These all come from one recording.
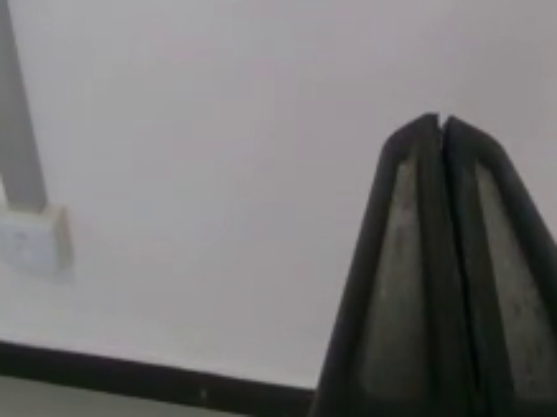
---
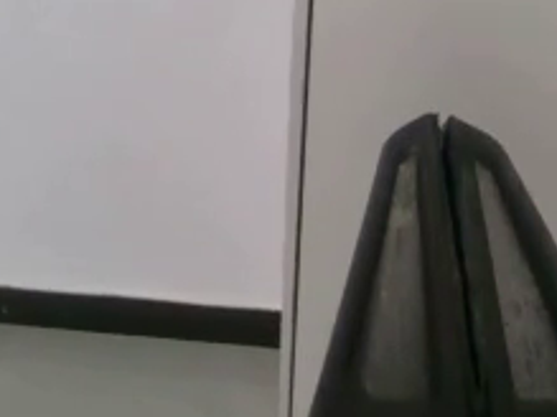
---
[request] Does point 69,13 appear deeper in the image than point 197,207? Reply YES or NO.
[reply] NO
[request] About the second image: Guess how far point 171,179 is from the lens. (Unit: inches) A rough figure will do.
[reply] 43 in
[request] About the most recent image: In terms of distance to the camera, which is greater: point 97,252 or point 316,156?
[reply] point 97,252
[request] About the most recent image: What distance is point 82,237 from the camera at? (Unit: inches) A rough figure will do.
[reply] 47 in
